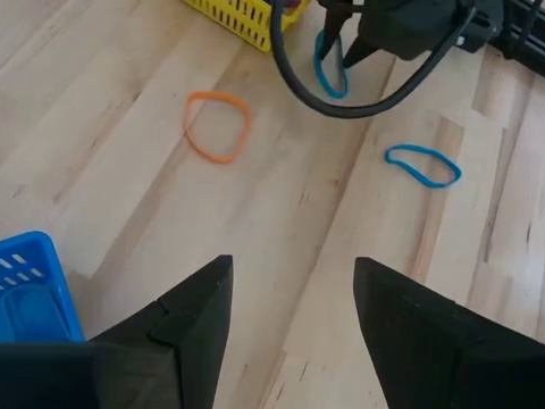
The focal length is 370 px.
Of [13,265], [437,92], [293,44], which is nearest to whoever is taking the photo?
[13,265]

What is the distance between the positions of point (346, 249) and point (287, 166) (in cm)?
8.3

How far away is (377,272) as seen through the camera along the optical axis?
3.62 inches

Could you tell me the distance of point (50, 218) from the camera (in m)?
0.246

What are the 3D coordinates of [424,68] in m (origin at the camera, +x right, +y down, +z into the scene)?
(0.101, -0.090, 0.245)

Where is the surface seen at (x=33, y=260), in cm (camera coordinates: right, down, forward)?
(-13.6, 3.2, 20.4)

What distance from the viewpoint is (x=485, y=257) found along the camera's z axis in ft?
1.083

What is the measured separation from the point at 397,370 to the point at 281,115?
26.6cm

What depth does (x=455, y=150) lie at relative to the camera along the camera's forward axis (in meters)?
0.359

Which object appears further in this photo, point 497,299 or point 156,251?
point 497,299

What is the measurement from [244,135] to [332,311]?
0.511 feet

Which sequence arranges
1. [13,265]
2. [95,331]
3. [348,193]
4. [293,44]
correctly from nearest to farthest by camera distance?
[13,265] < [95,331] < [348,193] < [293,44]

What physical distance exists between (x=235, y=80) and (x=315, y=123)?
79mm

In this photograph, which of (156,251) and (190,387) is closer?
(190,387)

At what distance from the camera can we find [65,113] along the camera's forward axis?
0.887ft

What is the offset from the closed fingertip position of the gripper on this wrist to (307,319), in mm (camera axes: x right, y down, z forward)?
(17, 66, 162)

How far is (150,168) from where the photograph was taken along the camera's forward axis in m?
0.275

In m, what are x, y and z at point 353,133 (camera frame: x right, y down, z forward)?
(0.073, -0.064, 0.333)

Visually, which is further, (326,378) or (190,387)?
(326,378)

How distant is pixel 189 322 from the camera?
6.4 cm

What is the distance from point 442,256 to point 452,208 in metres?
0.048

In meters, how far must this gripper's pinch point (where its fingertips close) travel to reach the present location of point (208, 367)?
0.043

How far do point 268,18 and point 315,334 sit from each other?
0.248m

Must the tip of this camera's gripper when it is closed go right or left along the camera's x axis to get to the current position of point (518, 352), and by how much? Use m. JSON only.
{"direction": "right", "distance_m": 0.028}

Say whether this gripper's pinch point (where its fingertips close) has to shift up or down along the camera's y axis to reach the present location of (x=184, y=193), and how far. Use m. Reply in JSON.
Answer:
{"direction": "up", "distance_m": 0.027}

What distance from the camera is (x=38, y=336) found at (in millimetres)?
218

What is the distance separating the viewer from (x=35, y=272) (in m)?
0.217
